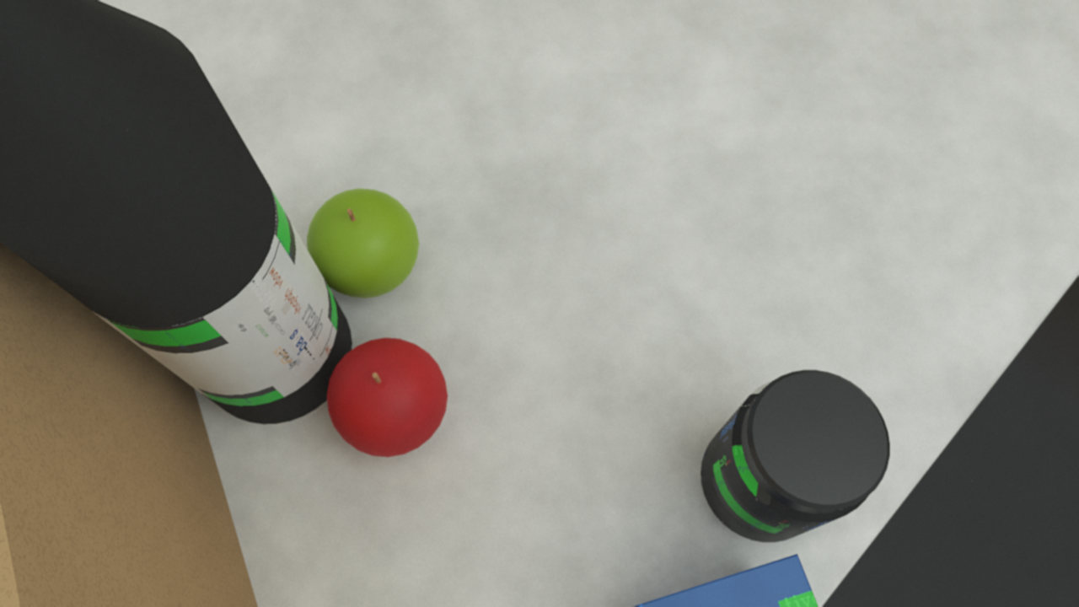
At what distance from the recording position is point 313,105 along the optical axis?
55.4cm

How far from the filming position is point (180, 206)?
0.274 meters

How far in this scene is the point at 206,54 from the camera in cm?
56.9

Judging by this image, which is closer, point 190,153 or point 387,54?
point 190,153

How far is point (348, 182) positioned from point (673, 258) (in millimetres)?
210

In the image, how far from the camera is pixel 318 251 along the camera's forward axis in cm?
46.0

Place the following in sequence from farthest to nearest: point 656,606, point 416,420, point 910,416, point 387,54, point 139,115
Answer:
point 387,54 → point 910,416 → point 416,420 → point 656,606 → point 139,115

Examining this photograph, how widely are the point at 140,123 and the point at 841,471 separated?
0.299 metres

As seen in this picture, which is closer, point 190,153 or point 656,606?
point 190,153

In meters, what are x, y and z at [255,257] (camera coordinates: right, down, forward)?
(-0.112, -0.018, 0.332)

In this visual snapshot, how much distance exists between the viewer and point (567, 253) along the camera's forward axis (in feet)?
1.685

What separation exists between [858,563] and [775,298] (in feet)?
2.784

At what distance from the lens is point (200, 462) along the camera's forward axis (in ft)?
1.432

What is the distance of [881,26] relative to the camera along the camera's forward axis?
580mm

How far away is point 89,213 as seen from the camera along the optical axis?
25.5 centimetres

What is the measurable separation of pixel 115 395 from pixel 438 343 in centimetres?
18.1

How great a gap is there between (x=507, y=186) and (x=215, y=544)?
0.266 meters

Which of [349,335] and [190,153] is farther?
[349,335]

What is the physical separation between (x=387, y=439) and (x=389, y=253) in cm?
10.3

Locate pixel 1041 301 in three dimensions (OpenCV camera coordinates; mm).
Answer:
(301, -1, 503)

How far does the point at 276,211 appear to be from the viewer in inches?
13.81

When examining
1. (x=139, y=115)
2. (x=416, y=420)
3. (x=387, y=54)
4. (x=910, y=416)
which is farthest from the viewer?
(x=387, y=54)

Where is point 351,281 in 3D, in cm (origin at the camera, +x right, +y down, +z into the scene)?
(-10.3, -1.2, 46.1)
